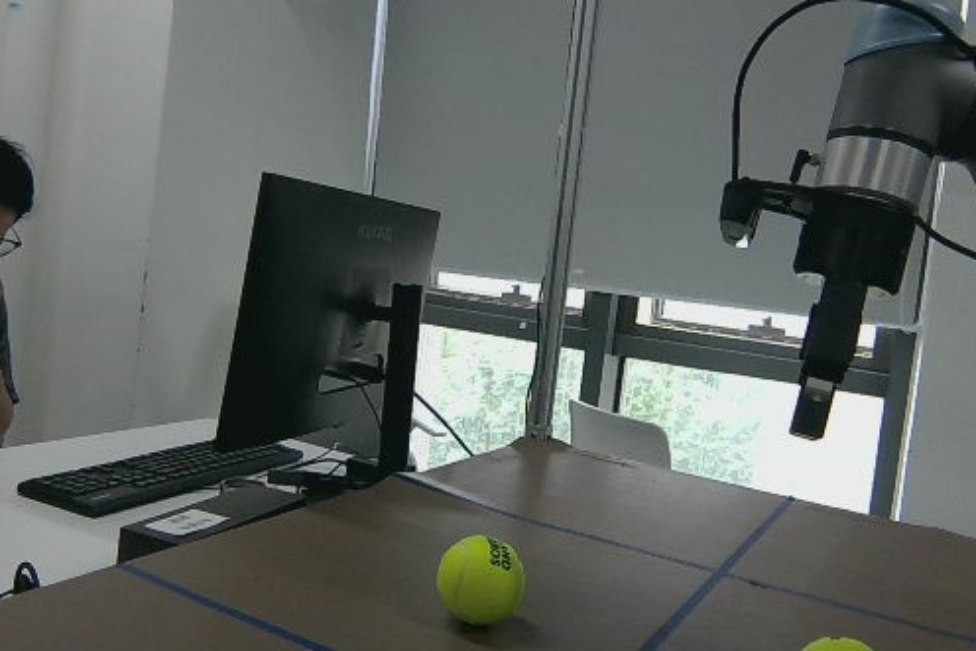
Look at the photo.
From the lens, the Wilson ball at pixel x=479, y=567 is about 69.6 centimeters away.
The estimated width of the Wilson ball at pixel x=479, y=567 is 6.7 centimeters.
